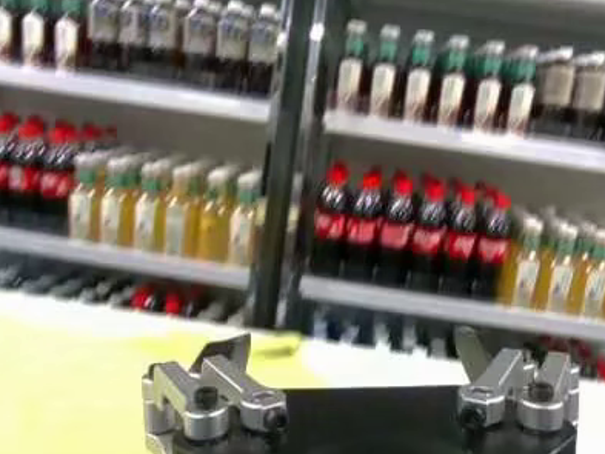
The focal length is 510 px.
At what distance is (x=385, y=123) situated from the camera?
0.779 meters

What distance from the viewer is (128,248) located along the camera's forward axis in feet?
2.678

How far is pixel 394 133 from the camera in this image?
2.575 feet

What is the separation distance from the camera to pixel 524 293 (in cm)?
75.7

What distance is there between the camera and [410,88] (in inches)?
30.53

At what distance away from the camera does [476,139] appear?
0.765 metres

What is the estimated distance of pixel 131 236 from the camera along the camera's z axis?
0.817 m

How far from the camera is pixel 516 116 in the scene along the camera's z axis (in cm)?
76.3
